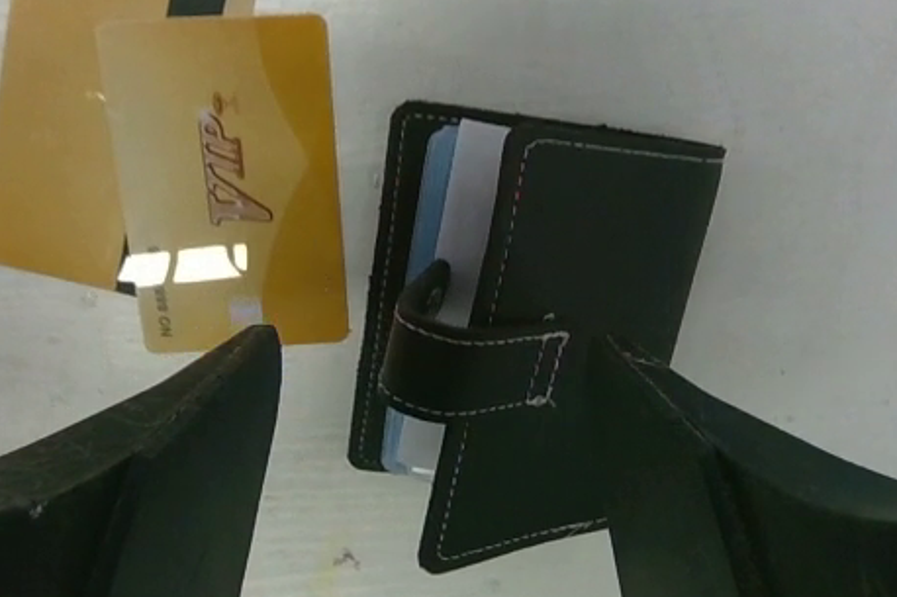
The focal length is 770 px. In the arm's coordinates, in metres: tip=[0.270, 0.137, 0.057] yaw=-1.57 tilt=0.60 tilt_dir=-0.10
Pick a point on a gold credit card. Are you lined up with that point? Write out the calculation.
Gold credit card: at (218, 102)
Where the gripper would land, going straight down: (430, 336)
Error right in the picture ≈ -0.049 m
Error up in the picture ≈ 0.041 m
Picture right, in the arm's axes = (cos(yaw), sin(yaw)) = (cos(-1.57), sin(-1.57)) = (0.001, -1.000)
Picture up, in the arm's axes = (-sin(yaw), cos(yaw)) = (1.000, 0.001)
Move = error right × picture right + error up × picture up = -0.049 × (0.001, -1.000) + 0.041 × (1.000, 0.001) = (0.041, 0.049) m
Goal = tip + move = (0.270, 0.137) + (0.041, 0.049) = (0.311, 0.186) m
Distance to move = √(0.041² + 0.049²) = 0.064 m
Lined up (within 0.02 m)? 0.064 ≥ 0.02, so no
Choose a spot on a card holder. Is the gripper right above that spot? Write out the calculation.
Card holder: at (600, 210)
Where the gripper would land, going straight down: (430, 336)
Error right in the picture ≈ 0.038 m
Error up in the picture ≈ 0.021 m
Picture right, in the arm's axes = (cos(yaw), sin(yaw)) = (cos(-1.57), sin(-1.57)) = (0.001, -1.000)
Picture up, in the arm's axes = (-sin(yaw), cos(yaw)) = (1.000, 0.001)
Move = error right × picture right + error up × picture up = 0.038 × (0.001, -1.000) + 0.021 × (1.000, 0.001) = (0.021, -0.038) m
Goal = tip + move = (0.270, 0.137) + (0.021, -0.038) = (0.291, 0.099) m
Distance to move = √(0.021² + (-0.038)²) = 0.043 m
Lined up (within 0.02 m)? 0.043 ≥ 0.02, so no
